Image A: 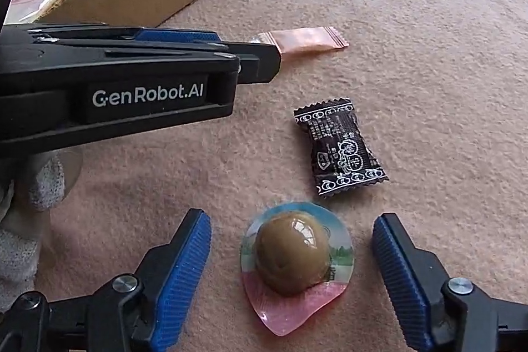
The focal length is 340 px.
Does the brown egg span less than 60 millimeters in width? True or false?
True
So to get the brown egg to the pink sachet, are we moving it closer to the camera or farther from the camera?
Farther
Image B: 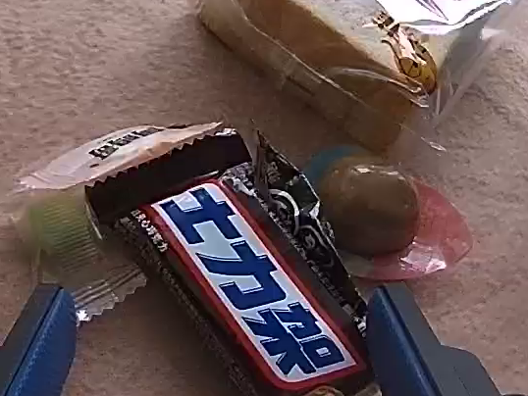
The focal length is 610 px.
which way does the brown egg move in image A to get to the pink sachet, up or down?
Up
